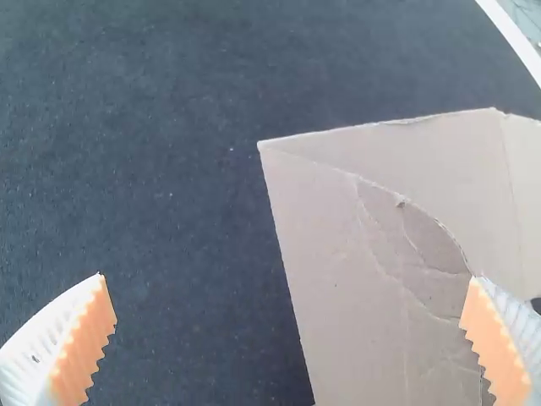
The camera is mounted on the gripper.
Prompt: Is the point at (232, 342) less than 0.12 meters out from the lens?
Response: No.

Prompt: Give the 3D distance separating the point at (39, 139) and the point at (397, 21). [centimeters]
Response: 43 centimeters.

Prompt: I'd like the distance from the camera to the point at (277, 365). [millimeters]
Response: 284 millimeters.

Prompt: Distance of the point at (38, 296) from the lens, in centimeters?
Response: 24 centimeters.

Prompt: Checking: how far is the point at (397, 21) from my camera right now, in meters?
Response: 0.52 meters.

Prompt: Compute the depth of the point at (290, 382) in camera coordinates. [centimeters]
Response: 28 centimeters.

